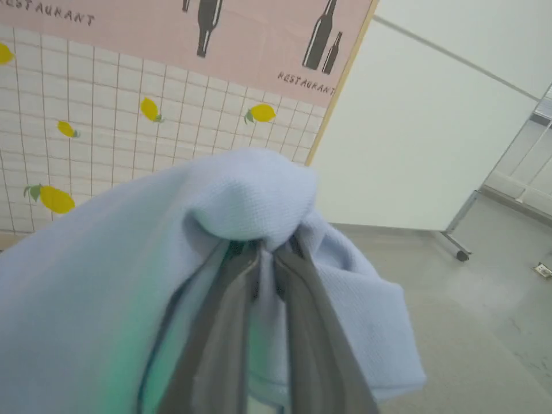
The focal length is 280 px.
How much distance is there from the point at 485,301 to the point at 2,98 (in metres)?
2.025

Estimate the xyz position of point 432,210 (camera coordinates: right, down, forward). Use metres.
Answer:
(0.862, 0.019, 1.602)

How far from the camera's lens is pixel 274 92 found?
2.368 ft

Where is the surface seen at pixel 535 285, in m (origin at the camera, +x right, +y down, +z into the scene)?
(1.584, 0.482, 1.773)

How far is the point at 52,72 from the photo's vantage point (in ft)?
1.743

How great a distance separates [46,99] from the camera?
555mm

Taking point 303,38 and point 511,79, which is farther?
point 511,79

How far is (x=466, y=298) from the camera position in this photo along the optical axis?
4.723 ft

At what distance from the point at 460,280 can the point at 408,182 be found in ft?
2.122

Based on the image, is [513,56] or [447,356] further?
[513,56]

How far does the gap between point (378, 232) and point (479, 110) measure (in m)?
0.770

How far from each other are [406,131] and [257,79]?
30.77 inches

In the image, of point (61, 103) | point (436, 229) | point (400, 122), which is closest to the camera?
point (61, 103)

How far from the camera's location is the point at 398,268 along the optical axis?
1.489 m

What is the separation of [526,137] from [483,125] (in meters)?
1.830

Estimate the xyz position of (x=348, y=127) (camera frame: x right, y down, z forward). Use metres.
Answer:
(0.275, -0.307, 1.088)

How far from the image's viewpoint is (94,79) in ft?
1.857

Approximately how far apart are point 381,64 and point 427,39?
197 millimetres

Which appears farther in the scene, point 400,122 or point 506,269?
point 506,269

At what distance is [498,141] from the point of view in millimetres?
1439

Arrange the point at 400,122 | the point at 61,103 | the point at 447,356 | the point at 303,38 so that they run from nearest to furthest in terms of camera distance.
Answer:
1. the point at 447,356
2. the point at 61,103
3. the point at 303,38
4. the point at 400,122

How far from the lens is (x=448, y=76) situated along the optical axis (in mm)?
1109

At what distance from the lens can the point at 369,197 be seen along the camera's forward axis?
53.76 inches
